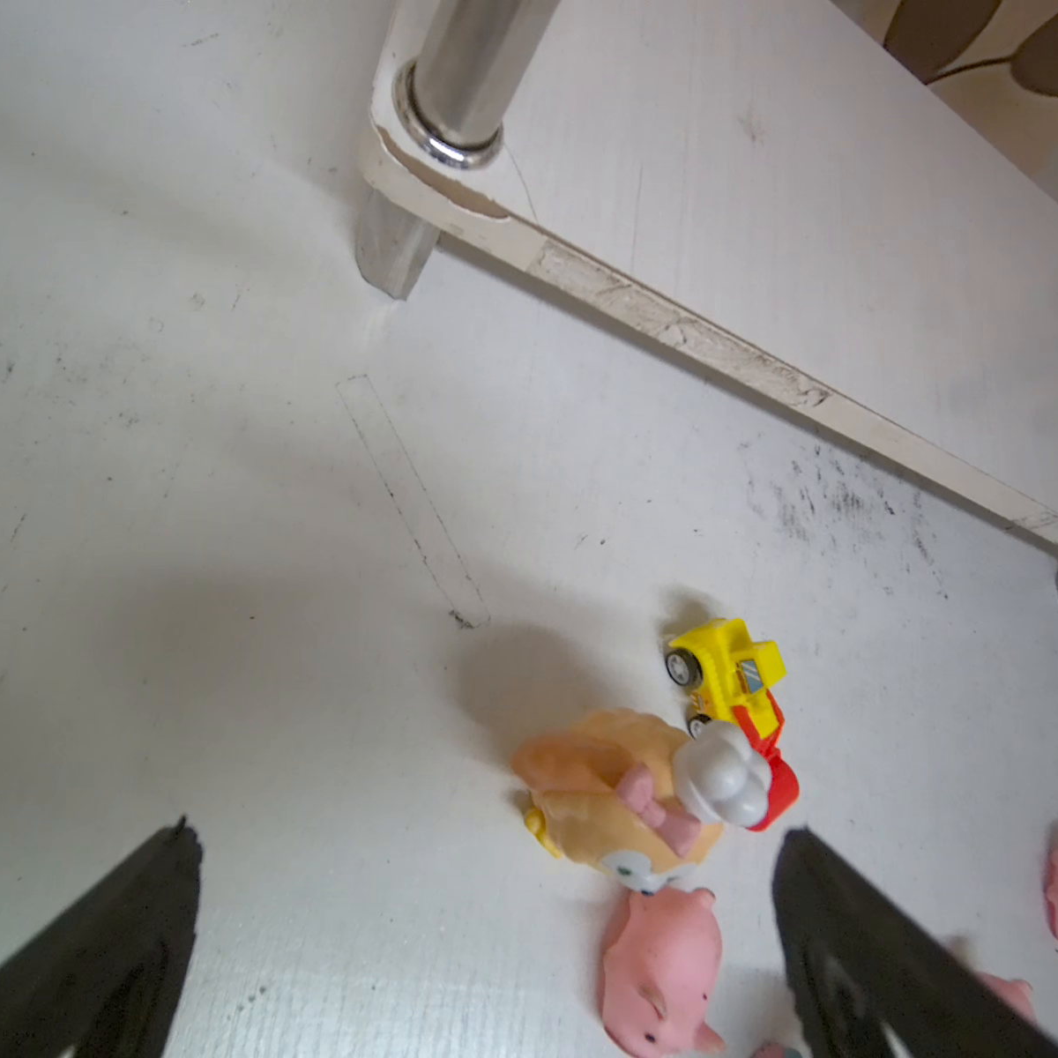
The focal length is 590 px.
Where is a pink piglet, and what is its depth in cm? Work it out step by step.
Pixel: (659, 972)
Edge pixels: (599, 974), (719, 972)
Apparent span = √((719 − 599)² + (974 − 972)²) = 120 px
Physical span ≈ 3.7 cm
Depth = focal length × physical span / apparent span = 590 × 3.7 / 120 = 18.2 cm
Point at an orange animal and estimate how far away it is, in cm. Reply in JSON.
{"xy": [605, 797], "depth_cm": 14.7}
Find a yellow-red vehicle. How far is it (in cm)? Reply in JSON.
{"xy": [734, 678], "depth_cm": 21.3}
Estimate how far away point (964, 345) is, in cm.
25.3
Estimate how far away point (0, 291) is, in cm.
16.2
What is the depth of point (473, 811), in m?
0.185
